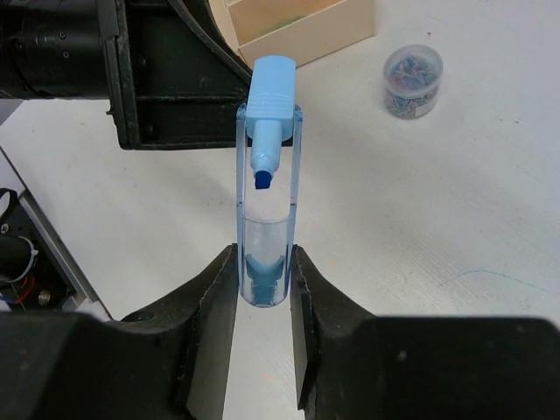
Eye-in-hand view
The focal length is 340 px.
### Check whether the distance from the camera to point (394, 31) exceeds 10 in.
yes

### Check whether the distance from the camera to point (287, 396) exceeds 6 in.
yes

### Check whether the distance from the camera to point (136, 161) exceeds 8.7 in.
yes

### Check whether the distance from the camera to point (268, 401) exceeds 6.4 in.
yes

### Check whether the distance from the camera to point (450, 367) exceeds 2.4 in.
no

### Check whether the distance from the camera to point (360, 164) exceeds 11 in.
yes

